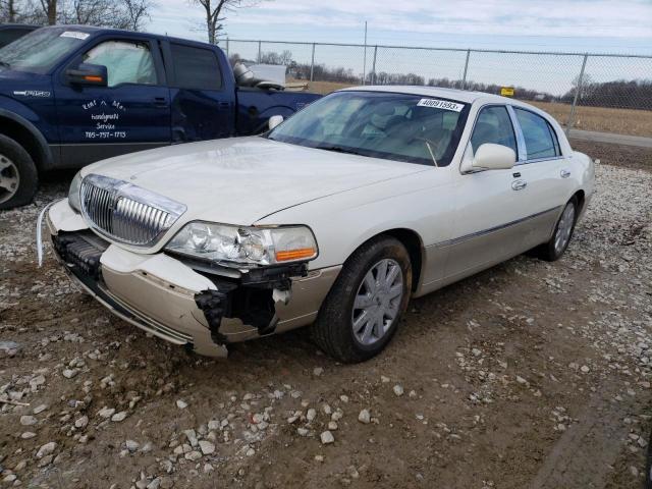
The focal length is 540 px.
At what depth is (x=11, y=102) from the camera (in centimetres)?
512

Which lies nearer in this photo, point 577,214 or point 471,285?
point 471,285

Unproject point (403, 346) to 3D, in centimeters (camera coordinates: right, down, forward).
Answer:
(50, 66, 347)

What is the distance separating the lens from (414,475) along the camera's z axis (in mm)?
2383

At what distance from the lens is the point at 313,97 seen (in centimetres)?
751

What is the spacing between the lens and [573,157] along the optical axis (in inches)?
209

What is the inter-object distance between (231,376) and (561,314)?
2739mm

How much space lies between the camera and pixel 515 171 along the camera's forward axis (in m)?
4.13

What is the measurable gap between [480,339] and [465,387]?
2.19 ft

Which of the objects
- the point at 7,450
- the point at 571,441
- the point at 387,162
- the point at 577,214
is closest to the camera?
the point at 7,450

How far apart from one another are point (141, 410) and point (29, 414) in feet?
1.66

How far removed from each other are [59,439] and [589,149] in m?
15.1

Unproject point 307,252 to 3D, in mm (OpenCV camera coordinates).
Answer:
(-92, 37, 2602)

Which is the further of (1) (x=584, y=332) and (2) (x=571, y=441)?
(1) (x=584, y=332)

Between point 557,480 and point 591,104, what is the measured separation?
1513 cm

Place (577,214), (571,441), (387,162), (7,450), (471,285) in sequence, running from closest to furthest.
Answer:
(7,450) < (571,441) < (387,162) < (471,285) < (577,214)

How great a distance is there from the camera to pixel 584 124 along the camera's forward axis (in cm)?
1941

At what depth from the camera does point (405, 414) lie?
110 inches

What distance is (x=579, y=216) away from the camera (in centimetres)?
572

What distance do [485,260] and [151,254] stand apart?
2475mm

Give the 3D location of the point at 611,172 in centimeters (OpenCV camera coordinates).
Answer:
(610, -153, 1144)

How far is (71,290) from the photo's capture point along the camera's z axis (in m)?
3.80

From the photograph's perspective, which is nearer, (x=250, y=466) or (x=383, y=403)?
(x=250, y=466)
